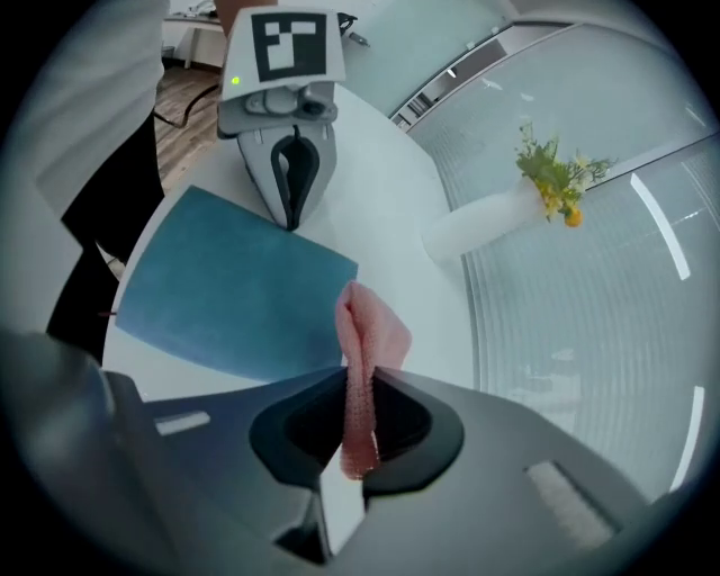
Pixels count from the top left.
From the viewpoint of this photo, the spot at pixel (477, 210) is 10.8 in away.
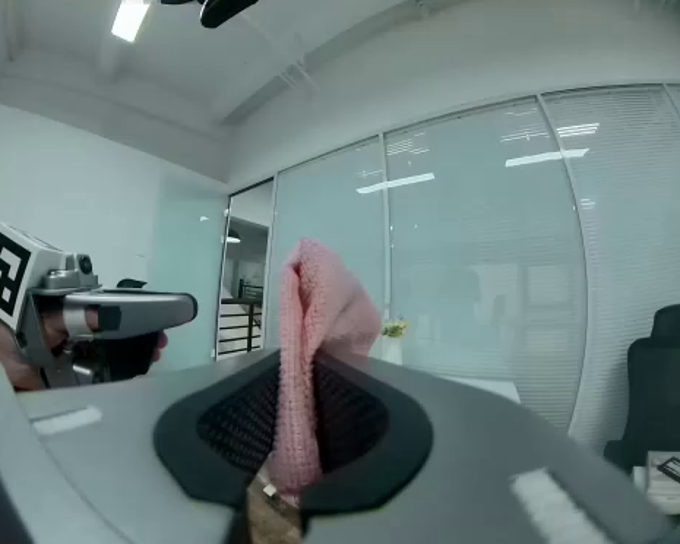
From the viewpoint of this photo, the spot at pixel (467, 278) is 47.2 in away.
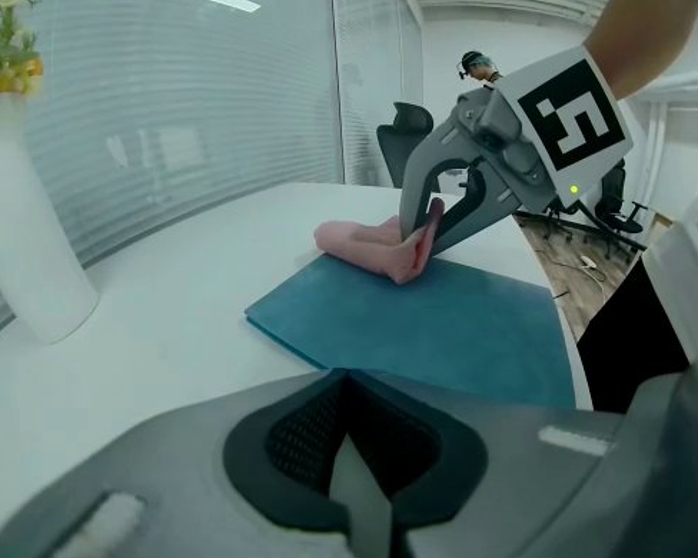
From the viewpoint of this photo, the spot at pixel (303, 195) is 19.9 in away.
